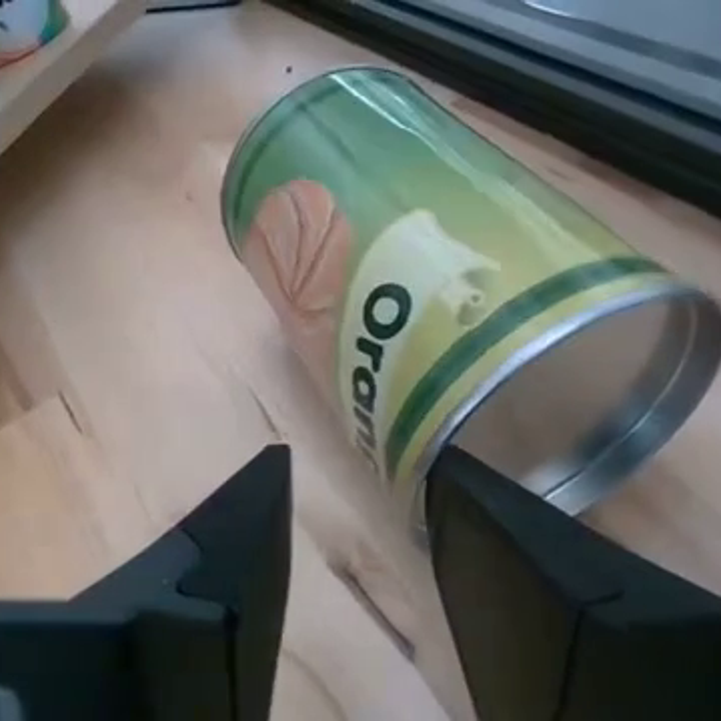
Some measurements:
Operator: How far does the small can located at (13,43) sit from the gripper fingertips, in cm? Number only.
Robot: 24.6
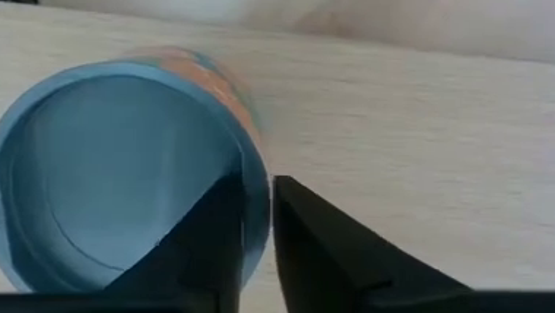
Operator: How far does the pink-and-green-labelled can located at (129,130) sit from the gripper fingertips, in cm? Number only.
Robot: 3.3
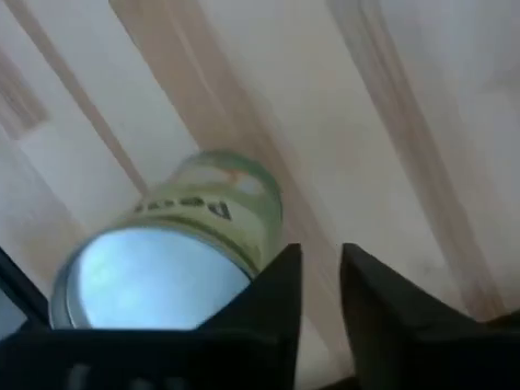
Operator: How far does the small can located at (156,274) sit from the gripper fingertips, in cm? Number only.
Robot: 4.9
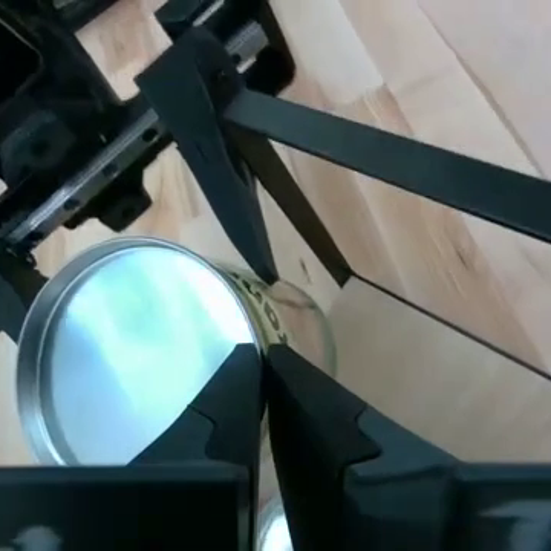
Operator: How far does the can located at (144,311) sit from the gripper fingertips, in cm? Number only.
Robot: 3.8
